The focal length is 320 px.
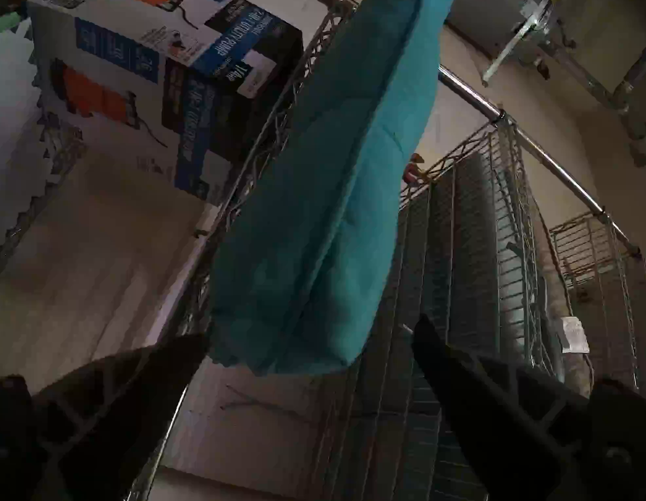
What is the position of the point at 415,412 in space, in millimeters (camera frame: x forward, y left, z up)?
(483, -148, -254)

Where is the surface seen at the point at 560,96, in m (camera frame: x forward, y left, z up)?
(2.403, -2.011, 1.303)

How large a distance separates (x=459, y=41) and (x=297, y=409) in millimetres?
2286

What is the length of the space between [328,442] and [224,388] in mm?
265

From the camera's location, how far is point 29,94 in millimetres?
325

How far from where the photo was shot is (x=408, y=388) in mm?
524

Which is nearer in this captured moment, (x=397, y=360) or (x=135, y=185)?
(x=397, y=360)

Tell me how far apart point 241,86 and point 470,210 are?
44.4 centimetres

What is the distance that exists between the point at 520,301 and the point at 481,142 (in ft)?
1.233

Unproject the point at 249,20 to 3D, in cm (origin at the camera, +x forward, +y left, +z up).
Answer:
(40.6, 10.0, 31.8)

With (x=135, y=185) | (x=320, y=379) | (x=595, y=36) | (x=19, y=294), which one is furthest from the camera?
(x=595, y=36)

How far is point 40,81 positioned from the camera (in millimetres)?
369

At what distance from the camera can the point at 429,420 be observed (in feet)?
1.473

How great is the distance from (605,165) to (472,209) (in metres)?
2.574

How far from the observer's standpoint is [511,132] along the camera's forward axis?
0.548 m

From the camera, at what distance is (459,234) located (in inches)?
22.70

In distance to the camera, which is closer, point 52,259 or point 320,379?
point 52,259

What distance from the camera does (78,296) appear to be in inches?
22.89

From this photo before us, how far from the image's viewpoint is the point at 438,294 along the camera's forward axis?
560 mm

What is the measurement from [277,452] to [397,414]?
0.359m

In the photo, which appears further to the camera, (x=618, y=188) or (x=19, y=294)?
(x=618, y=188)

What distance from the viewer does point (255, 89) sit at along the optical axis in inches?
14.03

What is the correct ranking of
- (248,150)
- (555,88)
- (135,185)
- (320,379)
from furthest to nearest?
1. (555,88)
2. (320,379)
3. (135,185)
4. (248,150)
